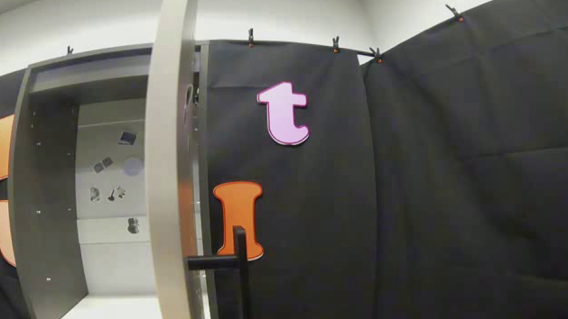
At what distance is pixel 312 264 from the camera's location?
101.5cm

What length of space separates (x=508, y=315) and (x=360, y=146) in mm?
892

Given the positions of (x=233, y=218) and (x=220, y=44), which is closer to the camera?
(x=233, y=218)

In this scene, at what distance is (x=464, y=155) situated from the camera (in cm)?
84.3

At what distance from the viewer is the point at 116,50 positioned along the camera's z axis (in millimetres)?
492

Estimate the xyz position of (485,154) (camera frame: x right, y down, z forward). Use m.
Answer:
(0.622, -0.057, 0.773)

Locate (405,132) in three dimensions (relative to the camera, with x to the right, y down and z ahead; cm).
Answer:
(46.9, -14.2, 109.6)

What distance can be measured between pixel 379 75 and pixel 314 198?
69.2 cm

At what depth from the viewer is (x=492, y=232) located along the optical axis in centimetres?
70.9

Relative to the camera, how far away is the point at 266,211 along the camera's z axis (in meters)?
1.02

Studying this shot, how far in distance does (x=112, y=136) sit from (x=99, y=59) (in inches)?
11.80

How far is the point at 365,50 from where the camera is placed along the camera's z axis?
1381mm

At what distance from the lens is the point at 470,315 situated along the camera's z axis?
0.68m

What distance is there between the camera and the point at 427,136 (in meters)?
0.99

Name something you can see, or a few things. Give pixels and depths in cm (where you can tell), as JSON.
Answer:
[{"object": "open shoe cabinet", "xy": [72, 219], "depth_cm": 61.5}, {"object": "cabinet door", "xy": [176, 156]}]

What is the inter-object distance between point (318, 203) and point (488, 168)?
619mm

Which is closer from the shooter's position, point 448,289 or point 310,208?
point 448,289

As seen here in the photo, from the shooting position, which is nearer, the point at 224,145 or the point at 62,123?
the point at 62,123
